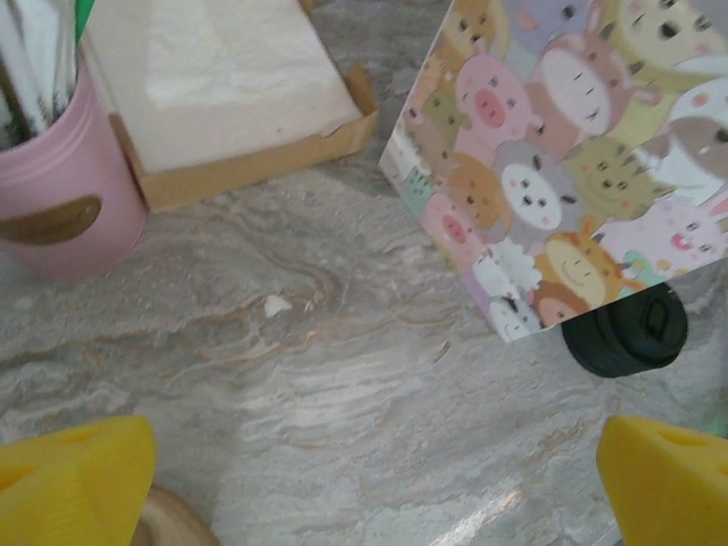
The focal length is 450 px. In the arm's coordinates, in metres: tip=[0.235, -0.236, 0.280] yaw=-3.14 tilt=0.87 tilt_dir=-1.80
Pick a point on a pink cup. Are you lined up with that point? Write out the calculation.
Pink cup: at (72, 205)
Going straight down, the gripper lands at: (281, 454)
Error right in the image ≈ -0.139 m
Error up in the image ≈ 0.132 m
Image right, in the arm's axes = (cos(yaw), sin(yaw)) = (cos(-3.14), sin(-3.14)) = (-1.000, -0.002)
Image up, in the arm's axes = (-sin(yaw), cos(yaw)) = (0.002, -1.000)
Move = error right · image right + error up · image up = -0.139 · (-1.000, -0.002) + 0.132 · (0.002, -1.000) = (0.139, -0.132) m
Target = tip + move = (0.235, -0.236) + (0.139, -0.132) = (0.374, -0.368) m
Distance to move = √(0.139² + (-0.132)²) = 0.192 m
Lined up (within 0.02 m)? 0.192 ≥ 0.02, so no
